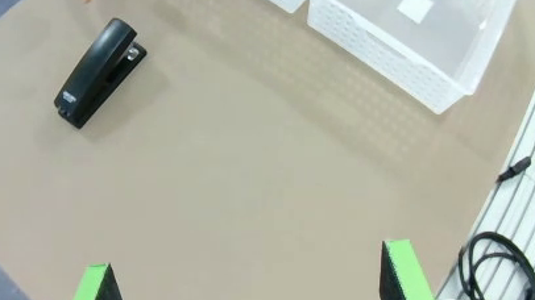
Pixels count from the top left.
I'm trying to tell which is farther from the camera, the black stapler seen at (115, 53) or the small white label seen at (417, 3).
The small white label

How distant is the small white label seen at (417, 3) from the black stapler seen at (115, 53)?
About 39.7cm

